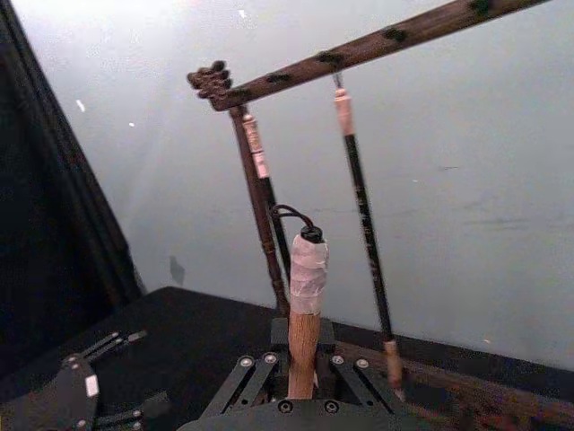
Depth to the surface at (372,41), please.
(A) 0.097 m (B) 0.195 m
(B) 0.195 m
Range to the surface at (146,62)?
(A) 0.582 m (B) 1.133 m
(A) 0.582 m
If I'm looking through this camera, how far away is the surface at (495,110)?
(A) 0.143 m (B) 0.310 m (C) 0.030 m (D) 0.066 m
(B) 0.310 m
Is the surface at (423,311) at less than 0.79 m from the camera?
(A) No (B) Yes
(B) Yes
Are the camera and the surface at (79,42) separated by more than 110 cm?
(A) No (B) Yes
(A) No
